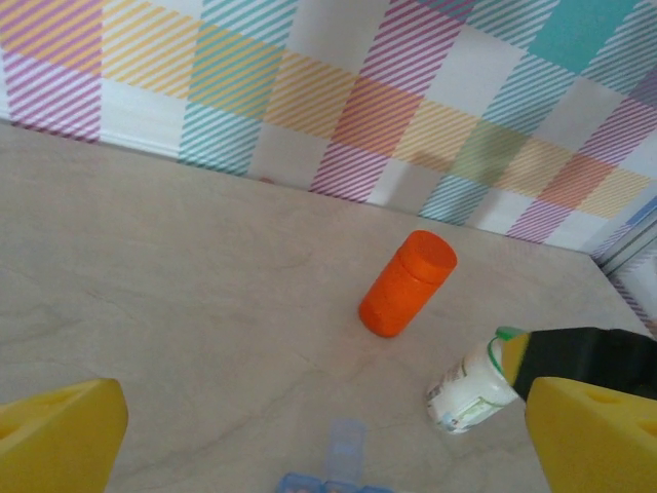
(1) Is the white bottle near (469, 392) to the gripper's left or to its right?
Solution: right
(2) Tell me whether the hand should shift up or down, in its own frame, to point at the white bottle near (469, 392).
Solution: down
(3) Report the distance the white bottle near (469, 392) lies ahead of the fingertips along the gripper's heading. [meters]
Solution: 0.177 m
